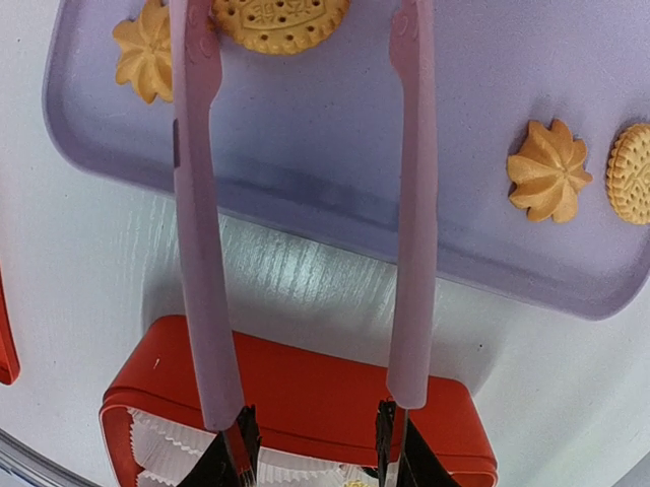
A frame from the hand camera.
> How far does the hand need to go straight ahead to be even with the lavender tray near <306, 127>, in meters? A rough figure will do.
0.07 m
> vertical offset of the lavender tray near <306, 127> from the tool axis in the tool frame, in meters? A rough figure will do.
up: 0.07 m
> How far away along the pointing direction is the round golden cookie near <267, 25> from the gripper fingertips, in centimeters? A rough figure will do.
6 cm
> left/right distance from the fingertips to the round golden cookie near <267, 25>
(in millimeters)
left: 15 mm
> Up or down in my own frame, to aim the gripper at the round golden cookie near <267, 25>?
up
